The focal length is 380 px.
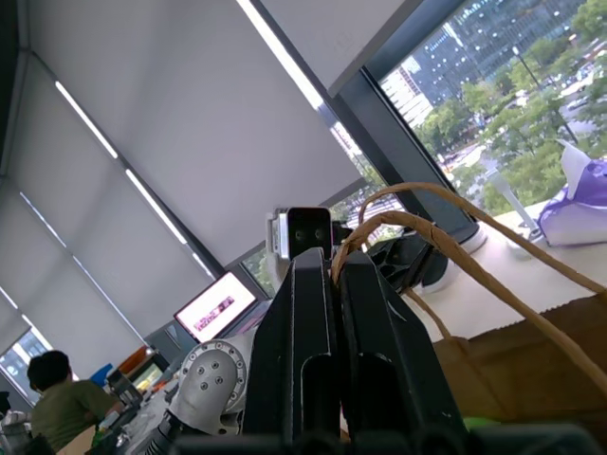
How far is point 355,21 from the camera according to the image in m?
0.83

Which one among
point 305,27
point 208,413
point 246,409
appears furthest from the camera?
point 305,27

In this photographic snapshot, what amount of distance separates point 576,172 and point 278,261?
0.48 metres

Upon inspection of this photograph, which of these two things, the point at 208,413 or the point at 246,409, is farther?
the point at 208,413

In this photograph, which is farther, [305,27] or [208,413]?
[305,27]

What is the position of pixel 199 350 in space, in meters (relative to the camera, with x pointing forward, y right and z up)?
(0.304, -0.080, -0.099)

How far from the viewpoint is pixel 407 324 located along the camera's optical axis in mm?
69

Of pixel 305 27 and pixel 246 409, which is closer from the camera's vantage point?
pixel 246 409

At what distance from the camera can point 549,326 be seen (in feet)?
0.39

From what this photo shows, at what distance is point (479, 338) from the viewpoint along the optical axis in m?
0.28

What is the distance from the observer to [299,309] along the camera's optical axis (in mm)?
71

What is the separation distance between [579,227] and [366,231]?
0.53 meters

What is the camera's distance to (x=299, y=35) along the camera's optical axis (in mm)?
1014

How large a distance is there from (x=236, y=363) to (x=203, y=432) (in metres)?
0.06

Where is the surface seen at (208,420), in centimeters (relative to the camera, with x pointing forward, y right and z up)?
(28.1, -6.8, -14.5)

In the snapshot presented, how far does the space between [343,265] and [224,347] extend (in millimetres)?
247

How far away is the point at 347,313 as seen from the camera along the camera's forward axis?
0.07 metres

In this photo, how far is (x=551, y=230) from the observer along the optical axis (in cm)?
52.2

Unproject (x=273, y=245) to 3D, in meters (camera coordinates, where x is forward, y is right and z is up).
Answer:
(0.271, -0.018, -0.013)

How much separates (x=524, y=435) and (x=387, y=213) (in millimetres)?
60

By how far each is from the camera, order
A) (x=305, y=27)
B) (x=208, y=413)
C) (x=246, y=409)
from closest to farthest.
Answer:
(x=246, y=409) → (x=208, y=413) → (x=305, y=27)

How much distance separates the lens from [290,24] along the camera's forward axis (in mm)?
1016

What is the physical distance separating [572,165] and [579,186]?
0.04 m
